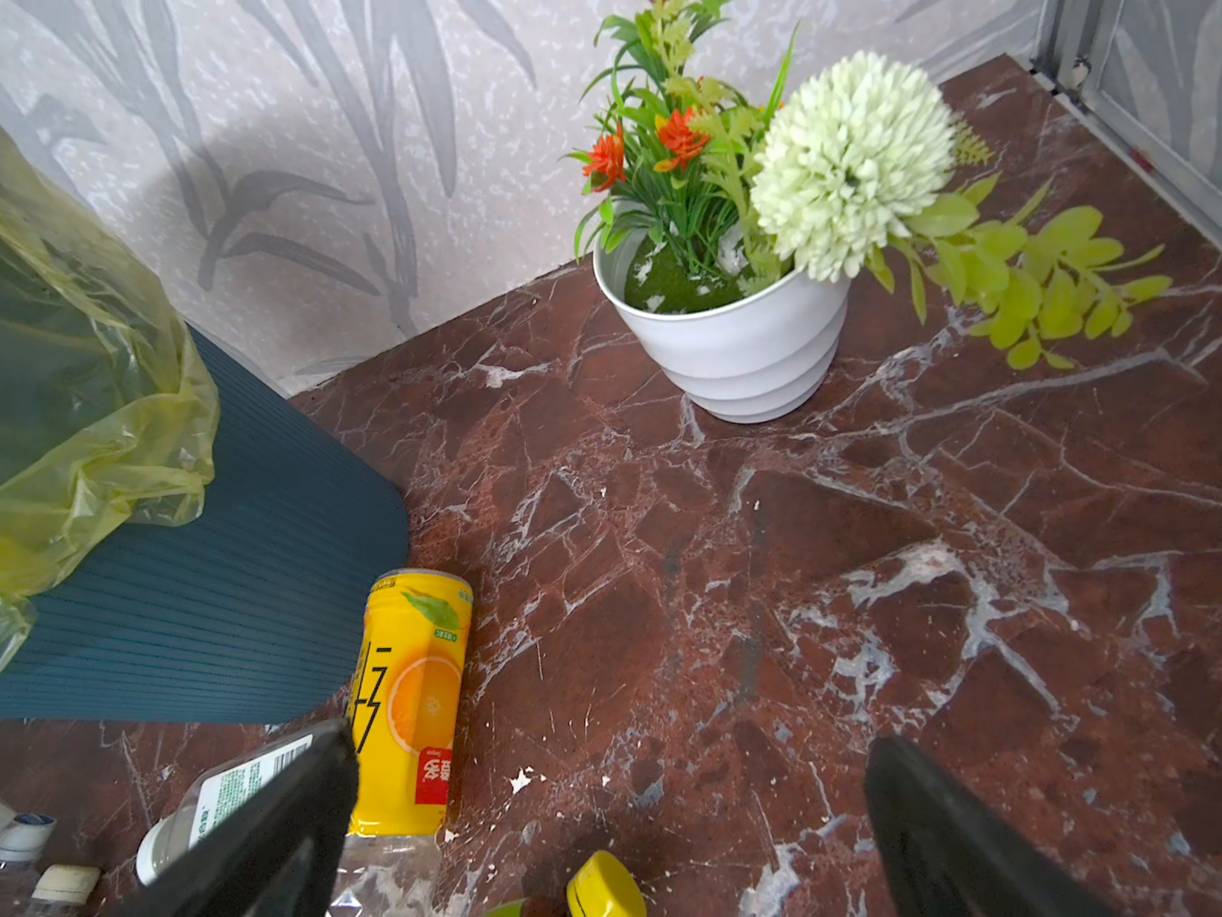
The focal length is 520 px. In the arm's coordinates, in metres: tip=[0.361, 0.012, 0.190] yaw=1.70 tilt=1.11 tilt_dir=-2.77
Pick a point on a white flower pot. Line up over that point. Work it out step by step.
White flower pot: pixel (748, 354)
Where the gripper would land: (779, 796)
Gap right in the image ≈ 0.033 m, after correcting for the viewing angle (in raw pixels, the point is left of the landing spot)
Gap up in the image ≈ 0.166 m
Image right, in the arm's axes = (cos(yaw), sin(yaw)) = (cos(1.70), sin(1.70)) = (-0.129, 0.992)
Image up, in the arm's axes = (-sin(yaw), cos(yaw)) = (-0.992, -0.129)
Move = gap right × image right + gap up × image up = 0.033 × (-0.129, 0.992) + 0.166 × (-0.992, -0.129) = (-0.169, 0.011) m
Goal = tip + move = (0.361, 0.012) + (-0.169, 0.011) = (0.192, 0.023) m
Distance to move = √((-0.169)² + 0.011²) = 0.169 m
Lined up before the move (within 0.02 m)? 0.169 ≥ 0.02, so no
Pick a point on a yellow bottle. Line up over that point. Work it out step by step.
Yellow bottle: pixel (417, 619)
Where the gripper would land: (779, 796)
Gap right in the image ≈ -0.178 m
Gap up in the image ≈ 0.085 m
Image right, in the arm's axes = (cos(yaw), sin(yaw)) = (cos(1.70), sin(1.70)) = (-0.129, 0.992)
Image up, in the arm's axes = (-sin(yaw), cos(yaw)) = (-0.992, -0.129)
Move = gap right × image right + gap up × image up = -0.178 × (-0.129, 0.992) + 0.085 × (-0.992, -0.129) = (-0.061, -0.188) m
Goal = tip + move = (0.361, 0.012) + (-0.061, -0.188) = (0.300, -0.176) m
Distance to move = √((-0.061)² + (-0.188)²) = 0.198 m
Lined up before the move (within 0.02 m)? 0.198 ≥ 0.02, so no
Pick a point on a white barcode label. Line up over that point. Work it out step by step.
White barcode label: pixel (228, 788)
Where the gripper would land: (779, 796)
Gap right in the image ≈ -0.323 m
Gap up in the image ≈ 0.012 m
Image right, in the arm's axes = (cos(yaw), sin(yaw)) = (cos(1.70), sin(1.70)) = (-0.129, 0.992)
Image up, in the arm's axes = (-sin(yaw), cos(yaw)) = (-0.992, -0.129)
Move = gap right × image right + gap up × image up = -0.323 × (-0.129, 0.992) + 0.012 × (-0.992, -0.129) = (0.030, -0.322) m
Goal = tip + move = (0.361, 0.012) + (0.030, -0.322) = (0.391, -0.310) m
Distance to move = √(0.030² + (-0.322)²) = 0.323 m
Lined up before the move (within 0.02 m)? 0.323 ≥ 0.02, so no
